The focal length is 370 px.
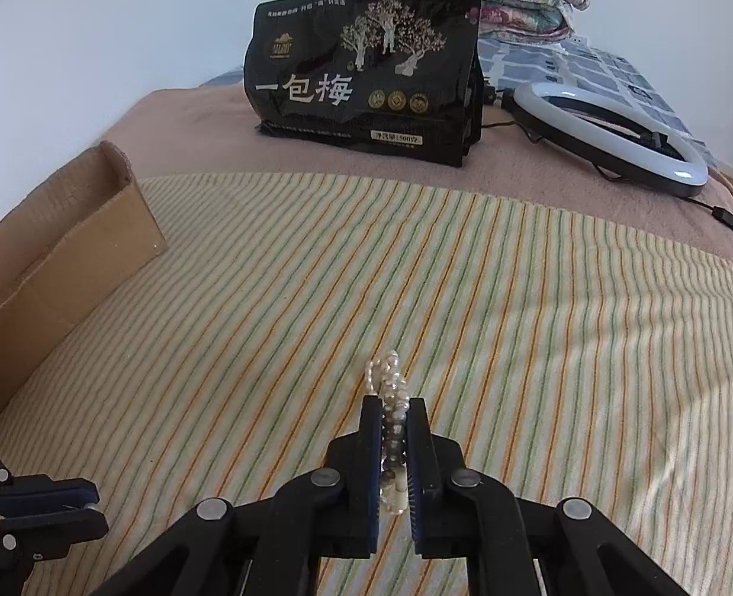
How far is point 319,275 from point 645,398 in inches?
7.59

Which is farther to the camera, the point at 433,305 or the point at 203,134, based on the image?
the point at 203,134

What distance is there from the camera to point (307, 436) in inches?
5.93

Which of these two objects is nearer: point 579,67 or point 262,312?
point 262,312

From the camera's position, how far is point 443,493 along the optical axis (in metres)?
0.073

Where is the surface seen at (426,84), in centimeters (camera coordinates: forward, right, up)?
(25.0, 4.5, 16.9)

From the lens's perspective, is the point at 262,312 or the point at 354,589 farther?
the point at 262,312

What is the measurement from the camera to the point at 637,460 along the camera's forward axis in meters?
0.122

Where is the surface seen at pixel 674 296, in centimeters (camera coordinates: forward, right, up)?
(17.5, 19.9, 0.3)

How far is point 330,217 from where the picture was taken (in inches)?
9.68

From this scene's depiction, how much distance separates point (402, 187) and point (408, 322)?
0.389 feet

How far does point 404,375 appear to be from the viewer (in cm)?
16.6

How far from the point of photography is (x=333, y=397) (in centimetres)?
16.2

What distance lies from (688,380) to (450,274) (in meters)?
0.157

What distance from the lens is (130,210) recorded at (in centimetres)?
20.3

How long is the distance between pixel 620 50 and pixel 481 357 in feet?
4.972

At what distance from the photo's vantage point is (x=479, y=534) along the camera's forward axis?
5.8cm
